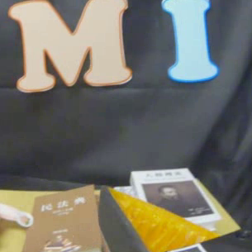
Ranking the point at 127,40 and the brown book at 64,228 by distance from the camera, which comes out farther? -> Farther: the point at 127,40
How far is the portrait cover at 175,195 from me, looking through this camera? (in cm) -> I'd estimate 62.9cm.
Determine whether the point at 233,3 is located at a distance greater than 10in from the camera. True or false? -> True.
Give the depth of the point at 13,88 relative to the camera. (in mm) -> Approximately 787mm.
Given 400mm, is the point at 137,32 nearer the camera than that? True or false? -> False.
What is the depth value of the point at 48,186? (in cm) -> About 88.9cm.
